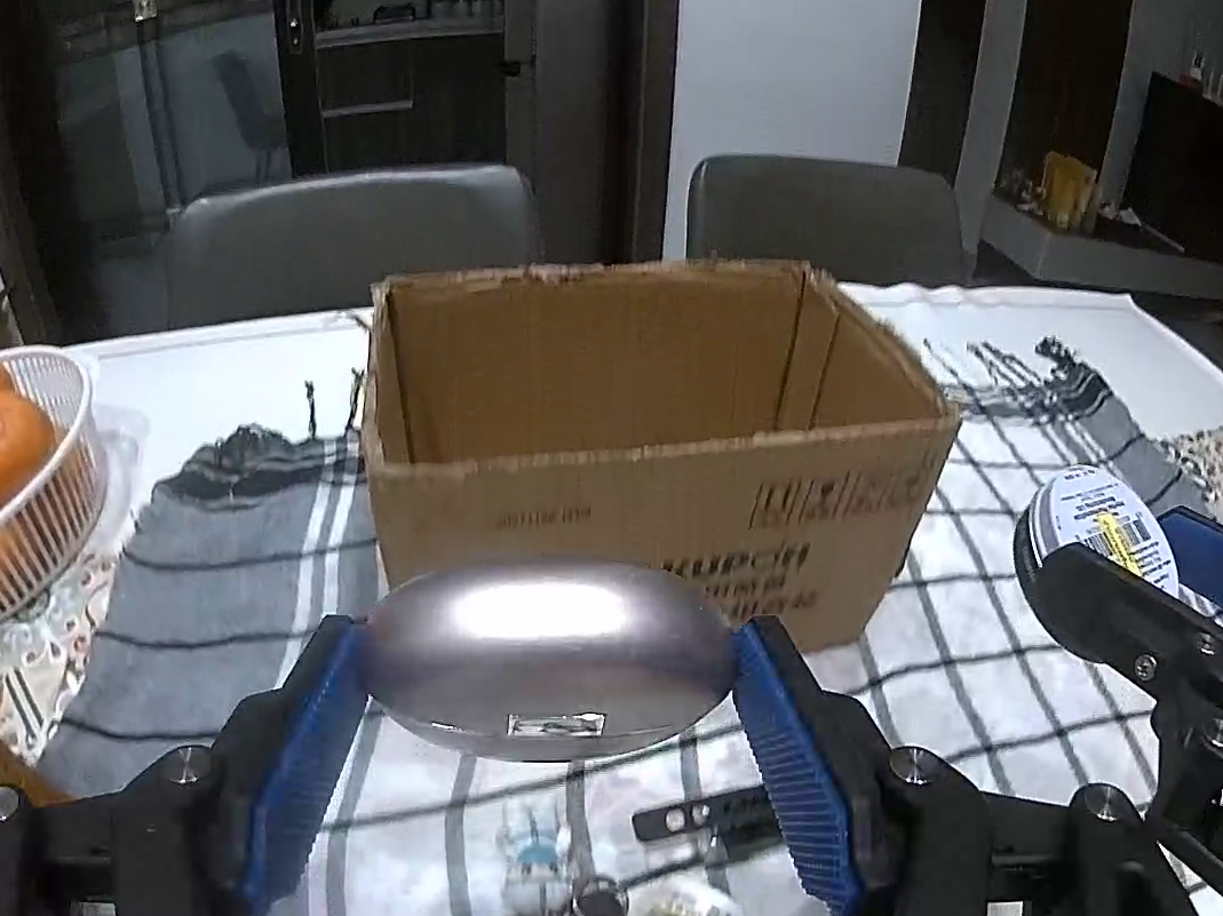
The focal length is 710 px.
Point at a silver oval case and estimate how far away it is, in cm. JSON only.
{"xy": [515, 660], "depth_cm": 9.8}
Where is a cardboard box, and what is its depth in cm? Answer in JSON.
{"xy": [713, 381], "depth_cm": 39.0}
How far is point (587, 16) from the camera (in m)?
1.370
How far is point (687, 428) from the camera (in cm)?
41.0
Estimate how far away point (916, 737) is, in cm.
29.4
